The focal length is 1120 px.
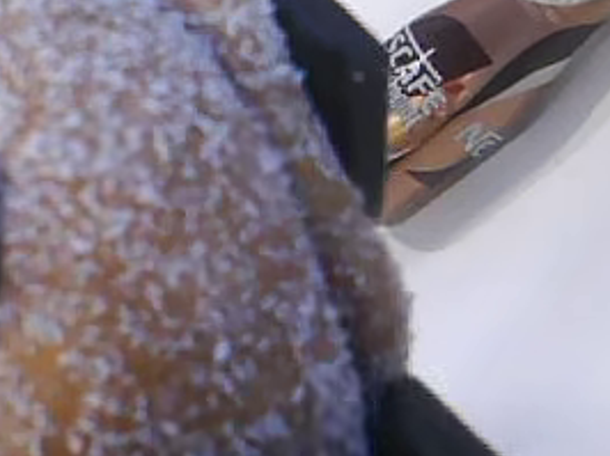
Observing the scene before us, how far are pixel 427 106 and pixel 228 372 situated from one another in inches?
13.76

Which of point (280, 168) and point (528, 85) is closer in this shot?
point (280, 168)

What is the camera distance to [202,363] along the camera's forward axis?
0.092 m

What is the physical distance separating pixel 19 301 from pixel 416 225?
15.69 inches

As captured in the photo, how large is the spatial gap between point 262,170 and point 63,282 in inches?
0.78

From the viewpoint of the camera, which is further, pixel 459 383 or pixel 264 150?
pixel 459 383

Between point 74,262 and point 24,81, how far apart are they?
17mm

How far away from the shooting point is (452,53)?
1.407 feet

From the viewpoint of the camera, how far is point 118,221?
0.302ft

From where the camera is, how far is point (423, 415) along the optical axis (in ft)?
0.355

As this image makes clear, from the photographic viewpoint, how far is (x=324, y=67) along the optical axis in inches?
4.87

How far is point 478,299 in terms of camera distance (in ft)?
1.475

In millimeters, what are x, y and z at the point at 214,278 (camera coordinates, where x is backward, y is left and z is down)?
(-93, 7, 4)

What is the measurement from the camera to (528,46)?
43.0 centimetres

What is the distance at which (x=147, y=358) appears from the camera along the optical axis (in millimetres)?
91

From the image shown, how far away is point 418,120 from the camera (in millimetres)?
436

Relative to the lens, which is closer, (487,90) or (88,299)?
(88,299)

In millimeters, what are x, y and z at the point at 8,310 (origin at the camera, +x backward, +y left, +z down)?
(-92, 25, 7)

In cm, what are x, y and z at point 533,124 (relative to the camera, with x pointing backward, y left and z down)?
(-46.2, -8.9, -4.1)
